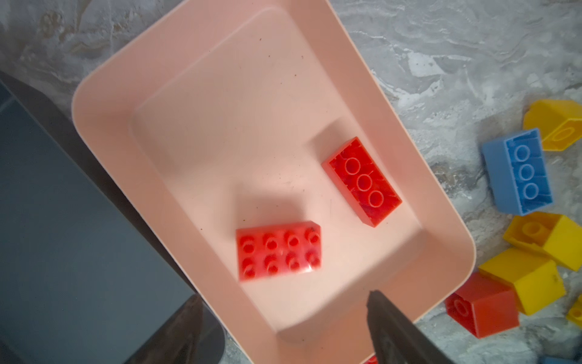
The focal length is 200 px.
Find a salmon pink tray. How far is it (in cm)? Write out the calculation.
Position in the image: (126, 79)
Opposite edges: (173, 258), (385, 97)
Size in the image = sqrt((385 - 173)**2 + (258 - 97)**2) = 266 px
True size ~ 18.5 cm
Distance = focal length * true size / size in the image = 200 * 18.5 / 266 = 13.9 cm
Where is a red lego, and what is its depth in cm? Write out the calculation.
Position in the image: (279, 250)
Opposite edges: (237, 256), (321, 246)
Size in the image = sqrt((321 - 237)**2 + (256 - 246)**2) = 85 px
True size ~ 6.5 cm
Distance = focal length * true size / size in the image = 200 * 6.5 / 85 = 15.3 cm
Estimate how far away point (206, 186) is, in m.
0.180
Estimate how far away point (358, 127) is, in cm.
18.4
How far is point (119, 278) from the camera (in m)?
0.182
